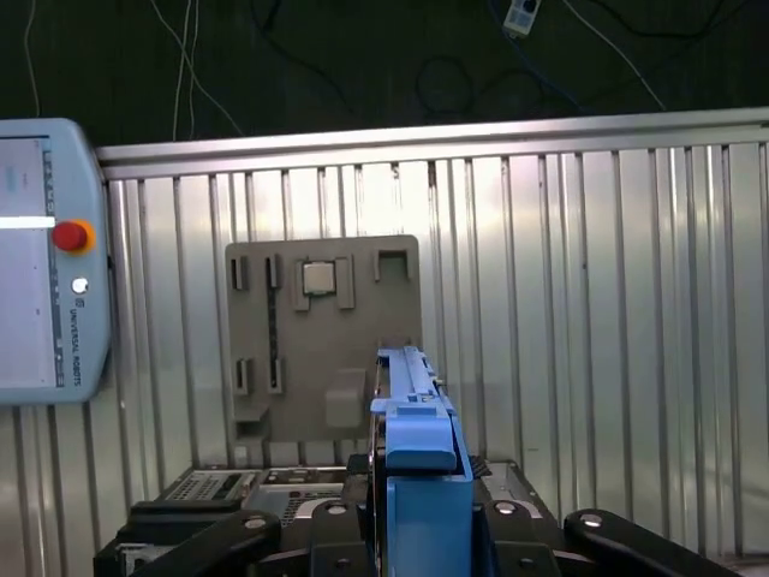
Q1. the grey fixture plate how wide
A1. approximately 20.5 centimetres

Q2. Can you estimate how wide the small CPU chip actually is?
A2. approximately 3.3 centimetres

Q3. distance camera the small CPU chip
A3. approximately 50.4 centimetres

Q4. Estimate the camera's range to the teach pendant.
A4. approximately 49.3 centimetres

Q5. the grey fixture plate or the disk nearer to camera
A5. the disk

